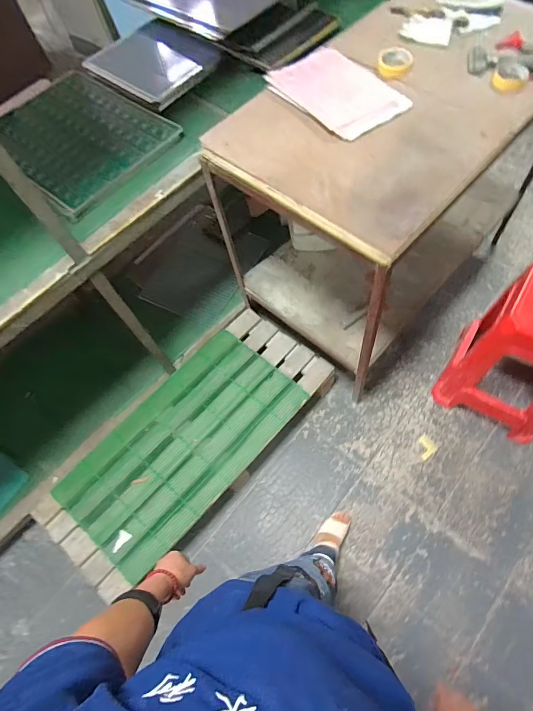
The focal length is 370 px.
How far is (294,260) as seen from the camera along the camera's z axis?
5.181 feet

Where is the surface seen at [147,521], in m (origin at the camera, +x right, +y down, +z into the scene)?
(-0.406, 0.584, 1.231)

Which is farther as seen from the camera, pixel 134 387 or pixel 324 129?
pixel 134 387

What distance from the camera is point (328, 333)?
1.398 meters

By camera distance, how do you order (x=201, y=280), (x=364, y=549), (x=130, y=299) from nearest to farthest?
(x=364, y=549) → (x=130, y=299) → (x=201, y=280)

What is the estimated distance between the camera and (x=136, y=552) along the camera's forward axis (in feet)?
3.876

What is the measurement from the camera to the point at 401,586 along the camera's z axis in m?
1.121

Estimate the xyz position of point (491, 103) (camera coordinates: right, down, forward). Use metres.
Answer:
(0.617, -0.661, 1.067)

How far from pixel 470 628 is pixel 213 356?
4.406 ft

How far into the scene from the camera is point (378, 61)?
1.209 meters

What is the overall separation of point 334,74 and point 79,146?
29.56 inches

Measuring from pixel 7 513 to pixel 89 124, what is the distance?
4.288 ft

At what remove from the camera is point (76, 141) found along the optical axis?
1.219 meters

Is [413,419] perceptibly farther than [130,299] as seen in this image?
No

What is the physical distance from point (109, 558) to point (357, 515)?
864mm

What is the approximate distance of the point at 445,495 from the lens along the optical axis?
1242 millimetres

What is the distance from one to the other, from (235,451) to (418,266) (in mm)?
1010

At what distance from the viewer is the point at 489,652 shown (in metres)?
0.972

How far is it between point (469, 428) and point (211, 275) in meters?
1.435

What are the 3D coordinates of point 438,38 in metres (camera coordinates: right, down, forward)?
(0.533, -0.933, 1.245)

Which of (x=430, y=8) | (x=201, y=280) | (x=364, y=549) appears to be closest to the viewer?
(x=364, y=549)

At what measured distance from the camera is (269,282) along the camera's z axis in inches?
60.86

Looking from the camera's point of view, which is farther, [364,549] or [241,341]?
[241,341]
